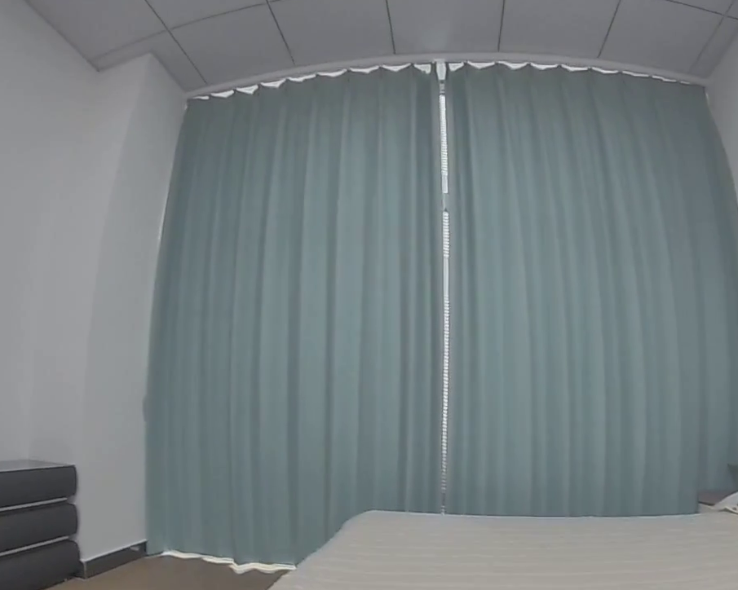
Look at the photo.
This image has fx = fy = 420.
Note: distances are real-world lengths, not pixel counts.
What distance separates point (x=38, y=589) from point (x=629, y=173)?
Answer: The distance is about 3.47 m.
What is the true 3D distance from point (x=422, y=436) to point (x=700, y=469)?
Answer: Looks like 1.44 m.
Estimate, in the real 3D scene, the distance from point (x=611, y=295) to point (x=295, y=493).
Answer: Around 1.85 m.
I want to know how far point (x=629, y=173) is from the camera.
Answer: The depth is 2.13 m.
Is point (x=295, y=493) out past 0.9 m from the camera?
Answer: Yes
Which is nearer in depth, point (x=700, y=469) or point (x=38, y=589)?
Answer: Point (x=38, y=589), I think.
